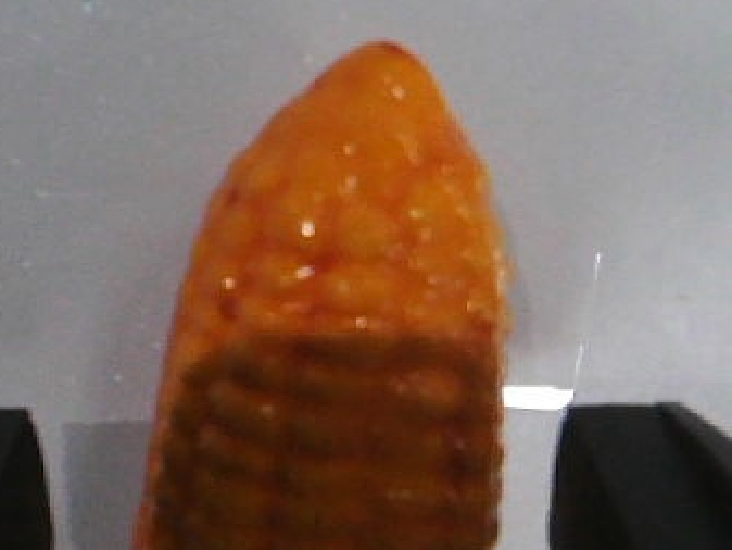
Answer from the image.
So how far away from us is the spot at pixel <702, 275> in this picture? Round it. 14 centimetres
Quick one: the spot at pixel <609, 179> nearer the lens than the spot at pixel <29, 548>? no
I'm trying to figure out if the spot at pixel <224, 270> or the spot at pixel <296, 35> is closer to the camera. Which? the spot at pixel <224, 270>
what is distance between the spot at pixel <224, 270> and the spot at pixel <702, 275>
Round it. 7 centimetres
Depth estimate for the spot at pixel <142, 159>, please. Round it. 13 centimetres
